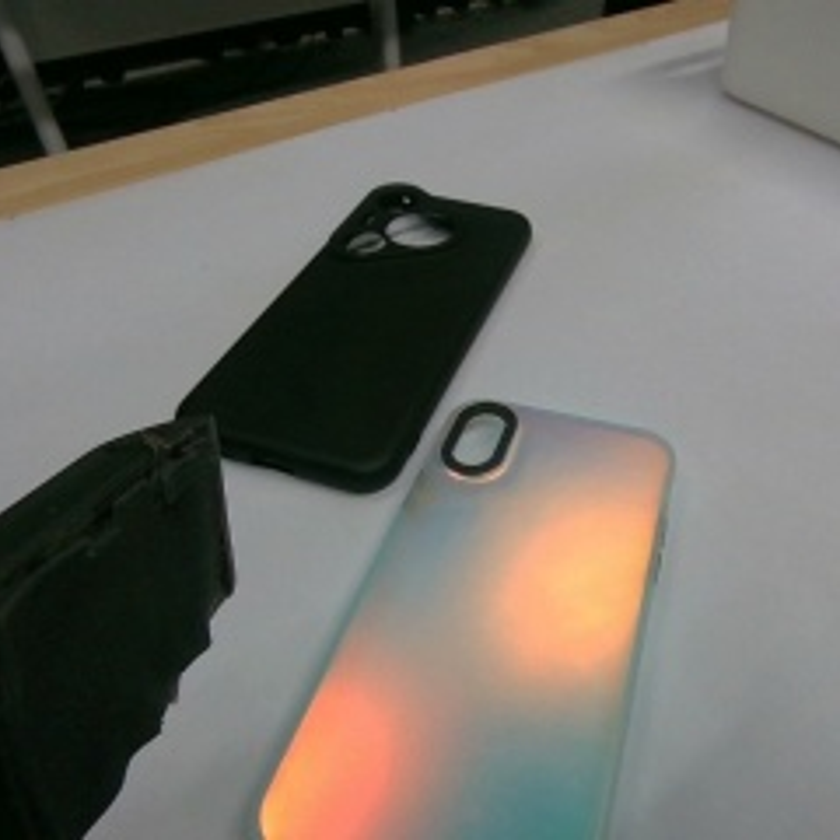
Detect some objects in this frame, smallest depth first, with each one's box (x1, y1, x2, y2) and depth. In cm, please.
- iridescent phone case: [259, 402, 672, 840], 18.8 cm
- black phone case: [178, 186, 532, 494], 25.5 cm

